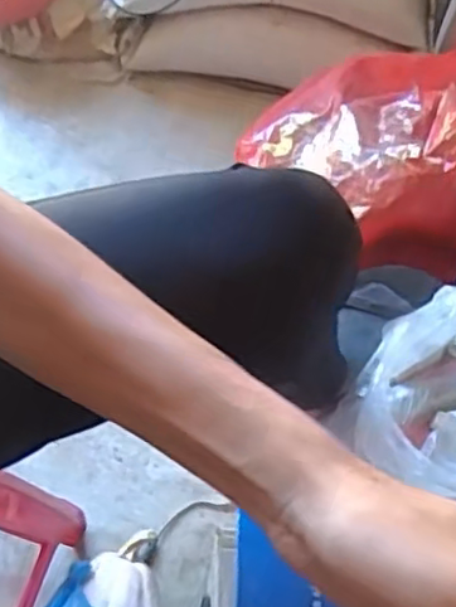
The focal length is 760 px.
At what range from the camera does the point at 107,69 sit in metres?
1.391

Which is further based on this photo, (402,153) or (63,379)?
(402,153)

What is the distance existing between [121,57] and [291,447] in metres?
1.205

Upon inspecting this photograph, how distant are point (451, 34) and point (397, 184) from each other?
1.086ft

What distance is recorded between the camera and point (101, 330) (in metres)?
0.331

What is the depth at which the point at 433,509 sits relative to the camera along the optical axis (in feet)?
0.902

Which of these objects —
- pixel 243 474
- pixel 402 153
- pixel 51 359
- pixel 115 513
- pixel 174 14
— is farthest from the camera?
pixel 174 14

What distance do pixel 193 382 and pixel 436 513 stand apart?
109 mm

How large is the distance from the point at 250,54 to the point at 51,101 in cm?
37.1

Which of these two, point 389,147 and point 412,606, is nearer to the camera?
point 412,606

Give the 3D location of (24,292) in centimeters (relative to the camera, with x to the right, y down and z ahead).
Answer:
(-9.1, -0.4, 33.7)

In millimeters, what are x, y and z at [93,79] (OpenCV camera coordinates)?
(-241, -396, 1401)

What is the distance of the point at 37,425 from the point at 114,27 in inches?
41.04

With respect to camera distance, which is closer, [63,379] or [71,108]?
[63,379]

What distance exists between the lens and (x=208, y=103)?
139.6cm

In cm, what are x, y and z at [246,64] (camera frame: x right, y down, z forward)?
(3.0, -40.5, 135.7)

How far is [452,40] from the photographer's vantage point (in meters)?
1.136

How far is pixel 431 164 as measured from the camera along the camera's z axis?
3.037 feet

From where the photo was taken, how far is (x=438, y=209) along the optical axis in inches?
37.22

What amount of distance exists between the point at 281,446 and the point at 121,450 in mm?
803

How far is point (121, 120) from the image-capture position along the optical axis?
1.424 meters

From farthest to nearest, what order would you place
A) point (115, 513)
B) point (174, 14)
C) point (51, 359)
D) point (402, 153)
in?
point (174, 14)
point (115, 513)
point (402, 153)
point (51, 359)

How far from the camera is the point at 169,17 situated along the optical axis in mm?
1334
